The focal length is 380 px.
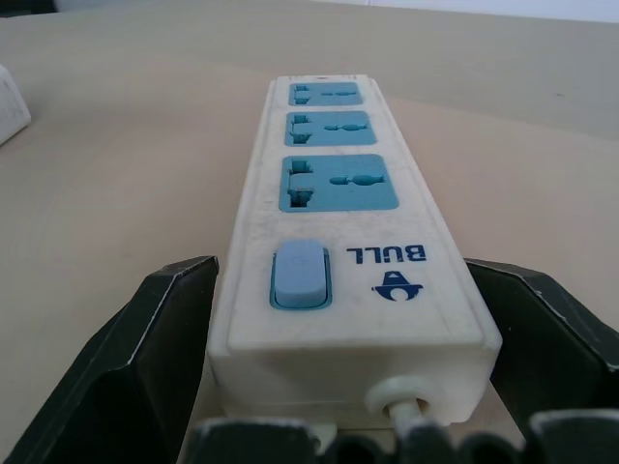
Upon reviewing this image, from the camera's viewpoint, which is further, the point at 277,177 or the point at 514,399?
the point at 277,177

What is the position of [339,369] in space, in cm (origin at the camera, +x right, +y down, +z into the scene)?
(0.6, 2.5, 7.0)

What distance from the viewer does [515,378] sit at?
74 millimetres

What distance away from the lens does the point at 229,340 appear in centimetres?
6.8

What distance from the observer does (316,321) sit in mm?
71

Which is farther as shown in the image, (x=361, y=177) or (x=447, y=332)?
(x=361, y=177)

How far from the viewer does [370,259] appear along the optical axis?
8.3 centimetres

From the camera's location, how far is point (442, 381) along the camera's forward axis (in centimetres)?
7.2

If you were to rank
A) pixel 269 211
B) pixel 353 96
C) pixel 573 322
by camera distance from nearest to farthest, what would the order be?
pixel 573 322
pixel 269 211
pixel 353 96

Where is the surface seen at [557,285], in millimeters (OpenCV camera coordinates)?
(48, 10, 72)

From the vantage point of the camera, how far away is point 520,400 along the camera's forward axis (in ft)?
0.240

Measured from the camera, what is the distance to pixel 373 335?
69 millimetres

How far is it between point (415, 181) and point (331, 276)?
4.6 cm

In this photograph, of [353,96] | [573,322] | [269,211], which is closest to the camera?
[573,322]

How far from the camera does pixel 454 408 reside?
2.98 inches

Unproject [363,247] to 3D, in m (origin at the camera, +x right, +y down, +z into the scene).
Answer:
(0.013, 0.004, 0.086)

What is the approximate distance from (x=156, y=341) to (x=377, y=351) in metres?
0.038

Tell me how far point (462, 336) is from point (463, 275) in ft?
0.050

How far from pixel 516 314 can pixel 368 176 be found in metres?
0.056

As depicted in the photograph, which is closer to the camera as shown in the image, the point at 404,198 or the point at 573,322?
the point at 573,322

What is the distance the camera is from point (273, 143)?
13.2 centimetres

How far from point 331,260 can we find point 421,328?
24 mm
